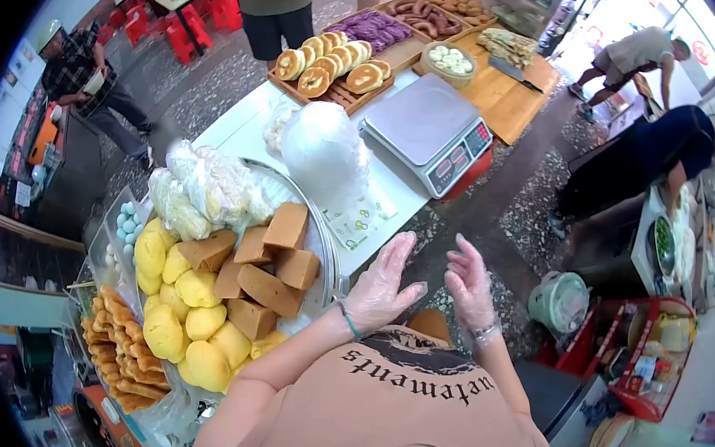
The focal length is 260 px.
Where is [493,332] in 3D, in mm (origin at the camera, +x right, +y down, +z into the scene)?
(211, 171, 348)

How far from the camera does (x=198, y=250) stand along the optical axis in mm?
446

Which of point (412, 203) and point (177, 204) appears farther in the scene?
point (412, 203)

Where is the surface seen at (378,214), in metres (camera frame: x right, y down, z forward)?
(0.059, -0.025, 0.743)

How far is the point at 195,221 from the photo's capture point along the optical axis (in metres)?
0.43

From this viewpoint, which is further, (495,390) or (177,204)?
(177,204)

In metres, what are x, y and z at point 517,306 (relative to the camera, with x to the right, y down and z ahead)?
(0.991, 0.513, 1.356)

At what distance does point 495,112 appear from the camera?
2.717 feet

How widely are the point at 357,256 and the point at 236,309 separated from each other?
0.36 m

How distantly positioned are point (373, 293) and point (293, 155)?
0.31 metres

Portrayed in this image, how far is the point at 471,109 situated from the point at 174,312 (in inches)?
39.05

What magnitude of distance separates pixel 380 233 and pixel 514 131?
63.8 cm

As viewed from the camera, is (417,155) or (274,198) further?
(417,155)

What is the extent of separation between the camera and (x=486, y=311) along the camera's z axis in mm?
351

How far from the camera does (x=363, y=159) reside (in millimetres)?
578

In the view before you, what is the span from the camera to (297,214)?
1.681 ft

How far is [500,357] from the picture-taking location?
0.34 m

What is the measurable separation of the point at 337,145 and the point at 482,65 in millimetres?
867

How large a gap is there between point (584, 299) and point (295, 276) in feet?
4.84

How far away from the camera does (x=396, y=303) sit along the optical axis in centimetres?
34.1

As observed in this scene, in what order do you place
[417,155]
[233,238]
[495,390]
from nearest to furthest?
[495,390] < [233,238] < [417,155]

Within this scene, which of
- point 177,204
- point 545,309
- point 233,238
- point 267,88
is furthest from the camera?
point 545,309

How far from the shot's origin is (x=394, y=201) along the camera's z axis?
0.75 meters
